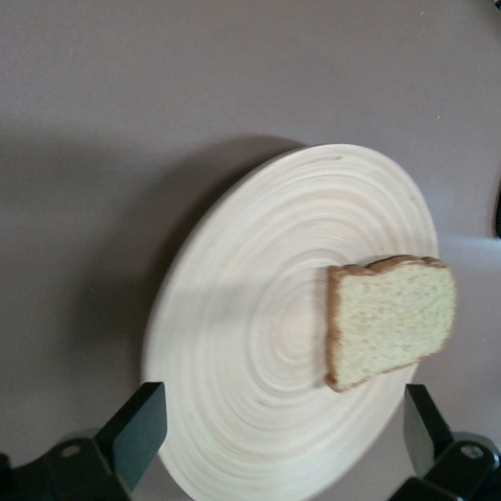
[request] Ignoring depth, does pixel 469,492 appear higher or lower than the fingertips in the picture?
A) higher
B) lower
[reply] B)
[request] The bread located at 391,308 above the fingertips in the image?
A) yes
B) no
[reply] A)
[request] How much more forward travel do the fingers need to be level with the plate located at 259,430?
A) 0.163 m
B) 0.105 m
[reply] A)
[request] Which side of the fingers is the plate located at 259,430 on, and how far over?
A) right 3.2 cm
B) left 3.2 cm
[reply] B)
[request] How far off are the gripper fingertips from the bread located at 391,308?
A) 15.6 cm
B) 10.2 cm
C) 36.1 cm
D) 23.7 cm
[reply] D)
